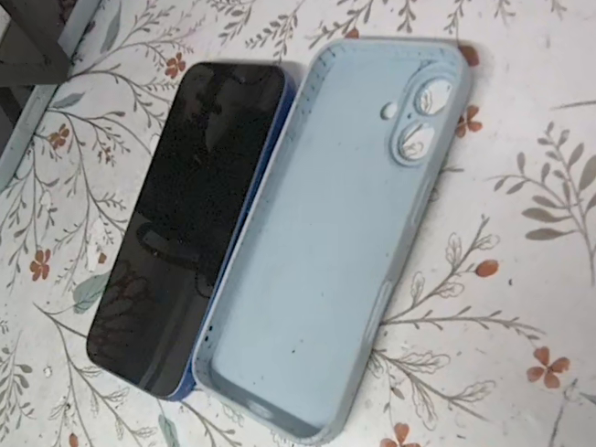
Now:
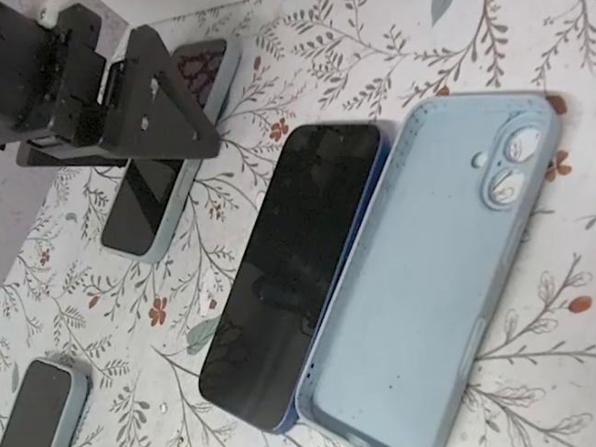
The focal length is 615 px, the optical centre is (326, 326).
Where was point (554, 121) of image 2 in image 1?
[466, 73]
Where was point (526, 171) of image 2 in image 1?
[437, 125]
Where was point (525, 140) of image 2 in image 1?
[436, 92]
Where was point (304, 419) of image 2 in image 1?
[202, 384]
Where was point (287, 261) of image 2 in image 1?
[182, 213]
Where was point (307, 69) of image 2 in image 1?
out of view
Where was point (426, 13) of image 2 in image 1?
out of view
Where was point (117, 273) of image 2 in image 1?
out of view
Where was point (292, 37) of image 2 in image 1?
out of view
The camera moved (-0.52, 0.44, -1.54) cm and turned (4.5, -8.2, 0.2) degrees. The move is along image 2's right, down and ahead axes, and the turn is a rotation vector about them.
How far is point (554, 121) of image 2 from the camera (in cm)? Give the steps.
Match in image 1: (466, 73)
Lens distortion: small, but non-square pixels can throw off triangulation
Depth by eye: about 23.7 cm
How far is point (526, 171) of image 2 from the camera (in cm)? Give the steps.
Match in image 1: (437, 125)
Lens distortion: small, but non-square pixels can throw off triangulation
Depth by eye: about 24.5 cm
